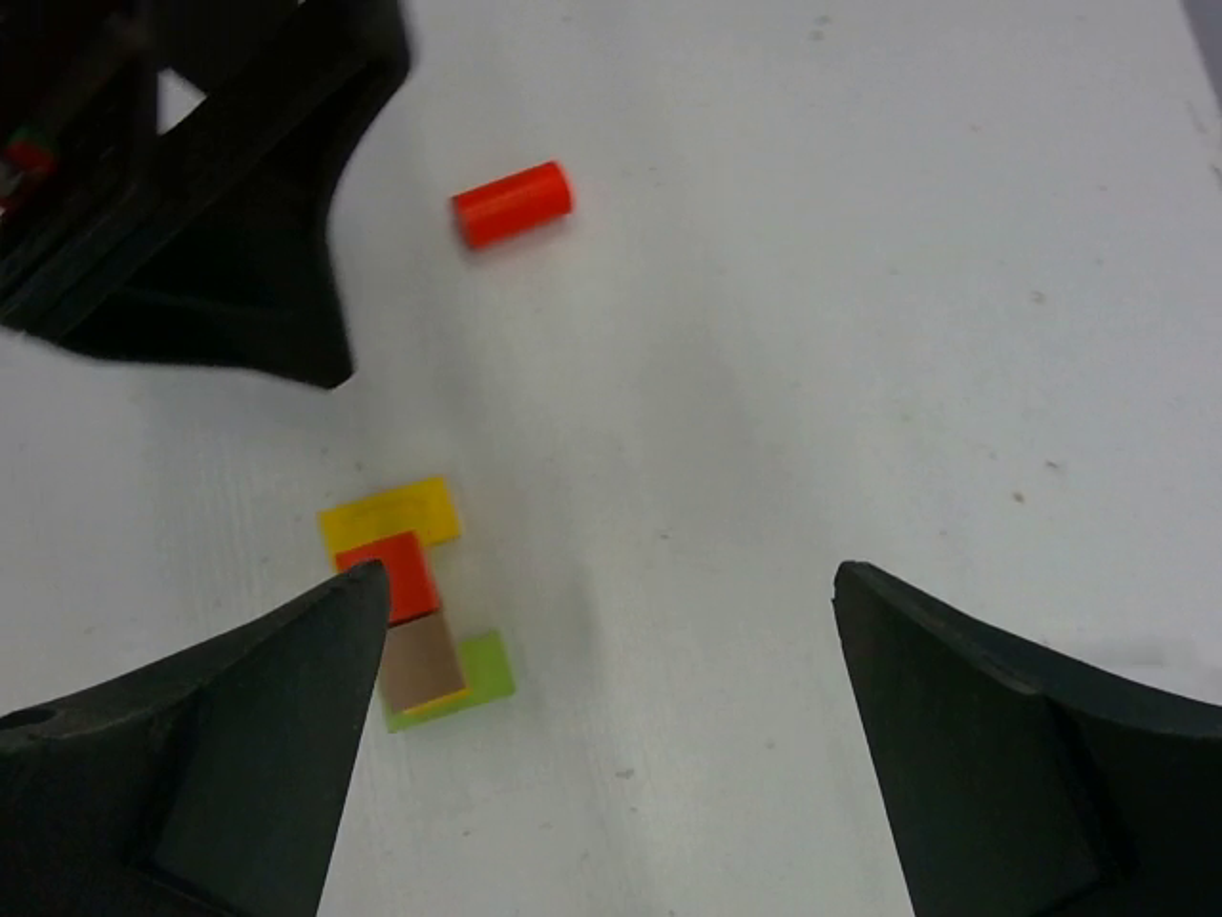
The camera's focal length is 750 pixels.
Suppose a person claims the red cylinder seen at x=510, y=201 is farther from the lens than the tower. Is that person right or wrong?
right
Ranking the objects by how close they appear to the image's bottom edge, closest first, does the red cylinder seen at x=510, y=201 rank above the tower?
no
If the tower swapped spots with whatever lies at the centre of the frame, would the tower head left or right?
right
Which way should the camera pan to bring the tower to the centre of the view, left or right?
left
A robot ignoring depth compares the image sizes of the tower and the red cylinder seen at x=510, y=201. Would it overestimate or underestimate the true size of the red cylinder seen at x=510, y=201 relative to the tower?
underestimate
